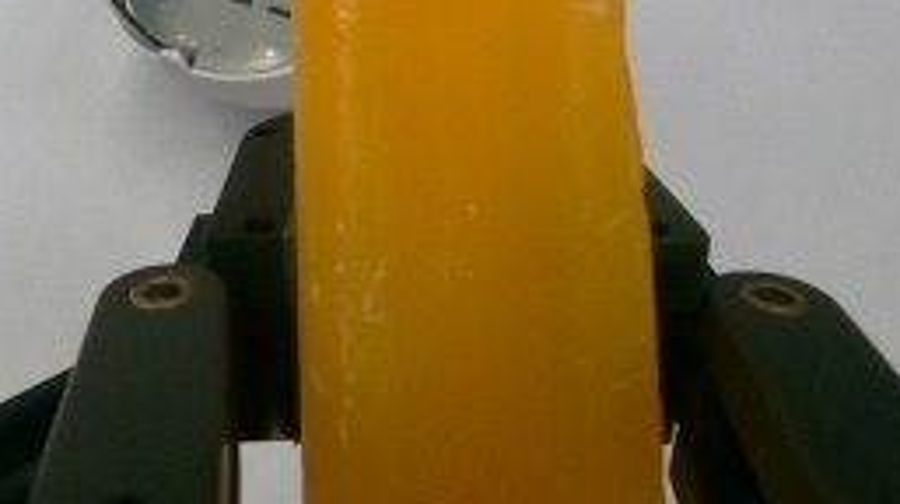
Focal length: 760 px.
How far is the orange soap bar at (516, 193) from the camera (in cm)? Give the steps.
Actual size: about 3.3 cm
Endpoints: (297, 201), (637, 189)
Apparent size = sqrt((637 - 297)^2 + (201 - 189)^2) = 340 px
Depth = focal length * actual size / apparent size = 760 * 3.3 / 340 = 7.4 cm
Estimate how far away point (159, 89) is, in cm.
25.4
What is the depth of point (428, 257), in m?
0.073
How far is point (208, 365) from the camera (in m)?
0.067
